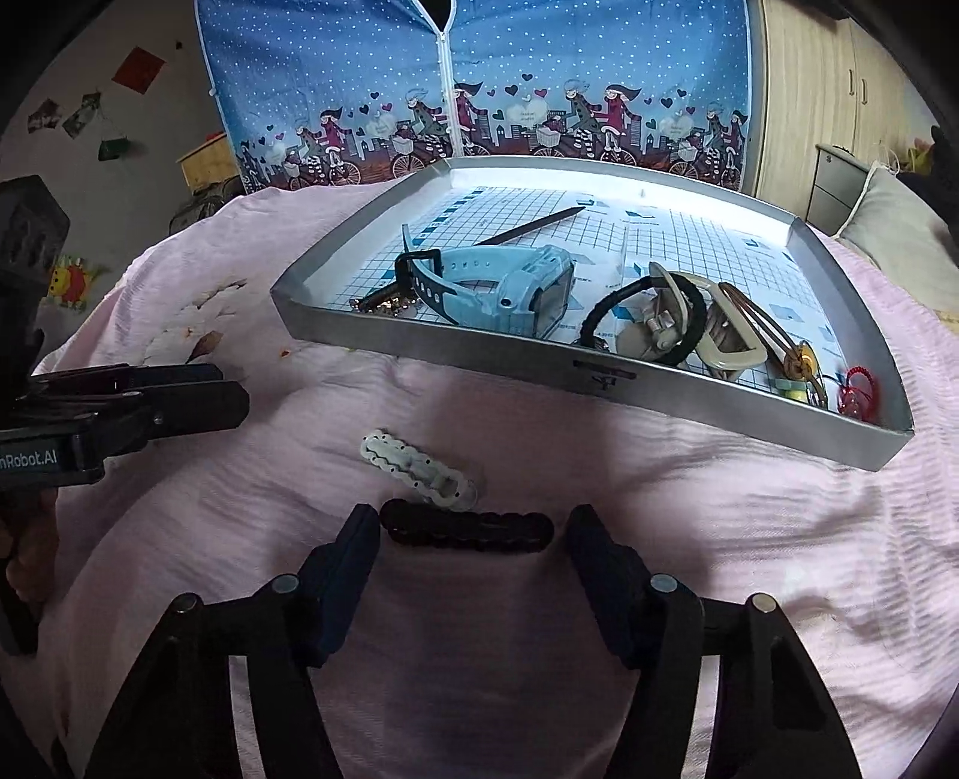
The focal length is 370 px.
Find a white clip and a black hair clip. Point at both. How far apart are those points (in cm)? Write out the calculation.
White clip: pixel (419, 471), depth ≈ 13.1 cm
Black hair clip: pixel (468, 530), depth ≈ 11.0 cm
Difference across the image ≈ 2.4 cm
Depth difference = 13.1 - 11.0 = 2.1 cm
Total distance = sqrt(difference across the image^2 + depth difference^2) = sqrt(2.4^2 + 2.1^2) = 3.2 cm
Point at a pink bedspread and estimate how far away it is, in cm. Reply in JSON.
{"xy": [688, 510], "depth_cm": 10.5}
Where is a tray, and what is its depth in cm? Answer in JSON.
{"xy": [719, 395], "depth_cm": 11.1}
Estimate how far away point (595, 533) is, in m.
0.10
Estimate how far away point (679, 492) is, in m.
0.11
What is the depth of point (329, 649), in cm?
6.2
